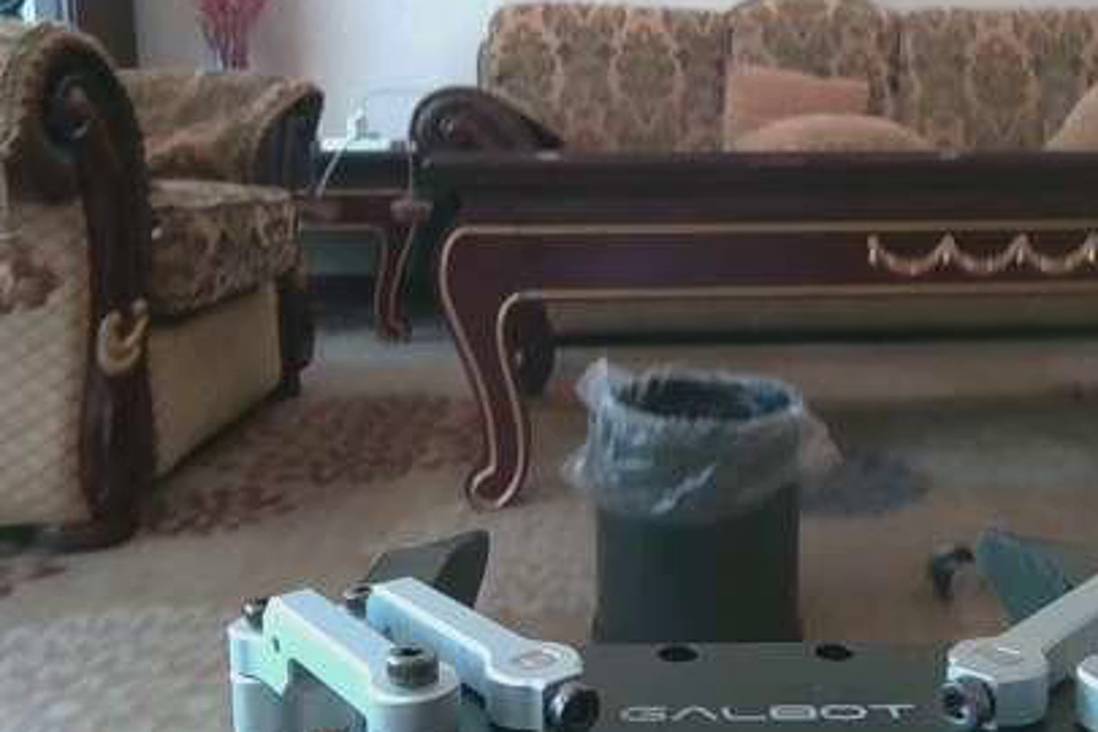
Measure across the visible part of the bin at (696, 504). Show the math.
True size ≈ 21.1 cm
Edge pixels: (588, 501), (800, 507)
Size in pixels = √((800 - 588)² + (507 - 501)²) = 212 px
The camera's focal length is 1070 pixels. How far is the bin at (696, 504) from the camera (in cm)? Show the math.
Depth = focal length · true size / size in pixels = 1070 · 21.1 / 212 = 106.5 cm
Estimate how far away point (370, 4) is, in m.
3.494
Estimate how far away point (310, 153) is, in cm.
228.7
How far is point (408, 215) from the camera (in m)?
2.720
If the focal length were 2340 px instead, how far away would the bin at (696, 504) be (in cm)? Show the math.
Depth = focal length · true size / size in pixels = 2340 · 21.1 / 212 = 232.9 cm
